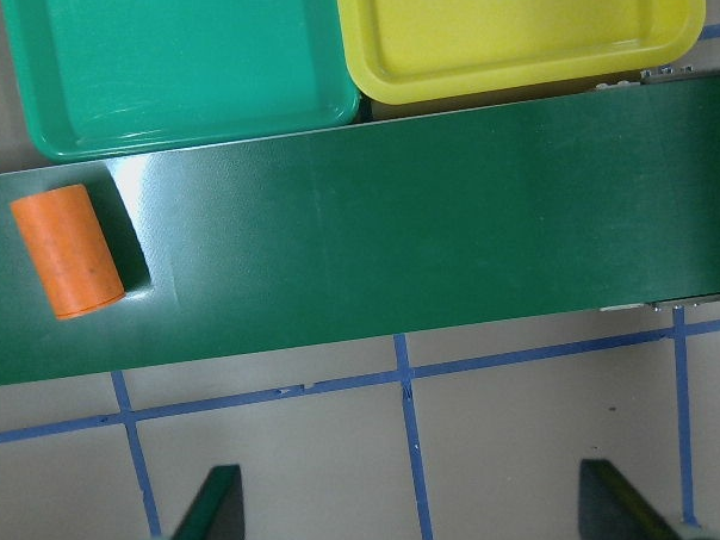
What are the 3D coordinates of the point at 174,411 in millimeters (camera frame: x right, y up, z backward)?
(-162, -124, -485)

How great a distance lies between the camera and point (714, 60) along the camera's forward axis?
0.430 meters

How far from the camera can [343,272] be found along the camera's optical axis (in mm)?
388

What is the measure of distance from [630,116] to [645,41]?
95mm

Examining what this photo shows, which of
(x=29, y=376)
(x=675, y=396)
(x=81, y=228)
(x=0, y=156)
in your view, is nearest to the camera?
(x=81, y=228)

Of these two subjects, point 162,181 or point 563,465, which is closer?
point 162,181

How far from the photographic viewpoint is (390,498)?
49.9 cm

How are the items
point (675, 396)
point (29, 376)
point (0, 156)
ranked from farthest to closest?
point (675, 396) > point (0, 156) > point (29, 376)

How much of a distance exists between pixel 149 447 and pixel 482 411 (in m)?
0.295

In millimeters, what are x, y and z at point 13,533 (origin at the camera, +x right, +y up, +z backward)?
(-319, -243, -508)

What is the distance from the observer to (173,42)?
428 mm

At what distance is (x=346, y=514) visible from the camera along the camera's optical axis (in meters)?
0.502

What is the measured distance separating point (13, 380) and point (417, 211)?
0.316 m

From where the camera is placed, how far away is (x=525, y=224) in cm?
38.1

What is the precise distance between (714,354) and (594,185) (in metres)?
0.219

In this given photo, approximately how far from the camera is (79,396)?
48.3 centimetres

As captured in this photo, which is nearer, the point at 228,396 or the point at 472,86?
the point at 472,86

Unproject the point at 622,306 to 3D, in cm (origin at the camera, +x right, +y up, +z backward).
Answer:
(18.7, -2.6, -39.1)

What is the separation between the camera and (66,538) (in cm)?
50.9

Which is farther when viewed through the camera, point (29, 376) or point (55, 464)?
point (55, 464)

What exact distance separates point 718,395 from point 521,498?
0.195 m

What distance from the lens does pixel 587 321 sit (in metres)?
0.468

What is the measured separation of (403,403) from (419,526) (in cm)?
12.1
